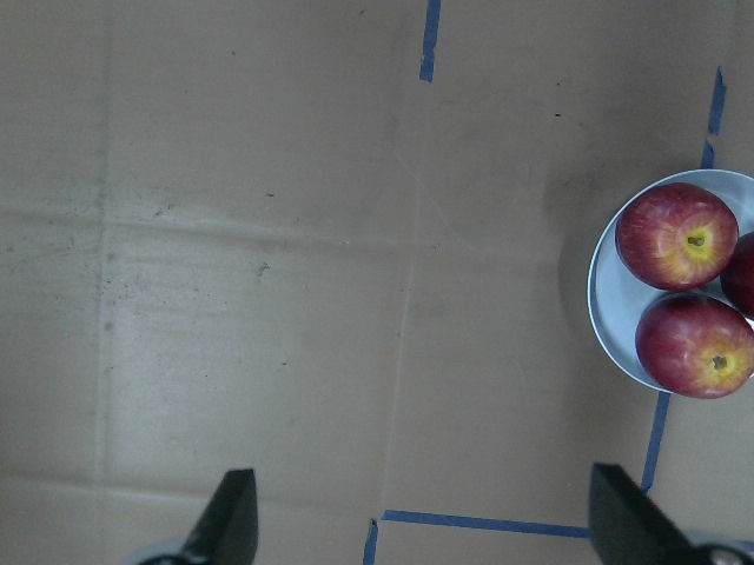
**Question:** Which side edge, right or left, would the plate at (619, 297) leave the frame through if it took the shortest horizontal path out?
**Answer:** Right

**Question:** Which of the image's two halves, right or left, should you print if you want the part of the plate at (619, 297) in the print?
**Answer:** Right

